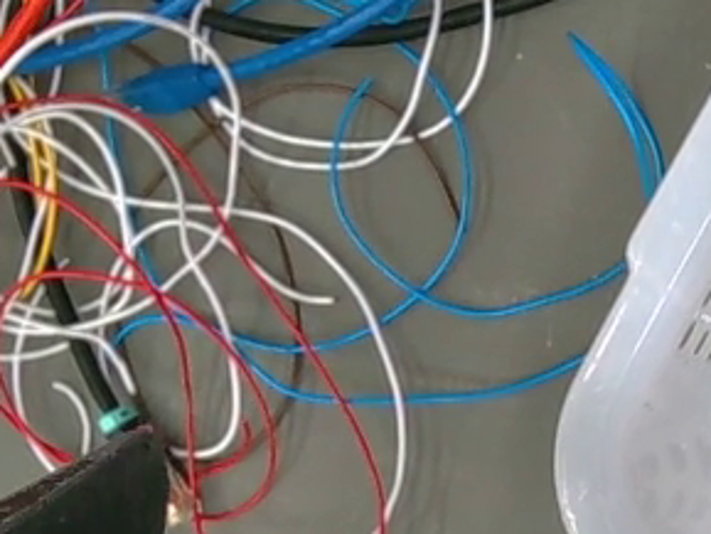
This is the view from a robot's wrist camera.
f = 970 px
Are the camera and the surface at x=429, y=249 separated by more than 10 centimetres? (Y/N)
Y
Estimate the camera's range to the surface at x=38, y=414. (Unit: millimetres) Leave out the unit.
352
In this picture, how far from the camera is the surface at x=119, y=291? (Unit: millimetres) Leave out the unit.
340
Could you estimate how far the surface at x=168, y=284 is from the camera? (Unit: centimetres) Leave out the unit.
33.4
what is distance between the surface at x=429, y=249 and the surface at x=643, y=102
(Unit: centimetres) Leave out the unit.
8.1
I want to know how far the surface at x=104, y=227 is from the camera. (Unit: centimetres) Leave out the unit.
34.2
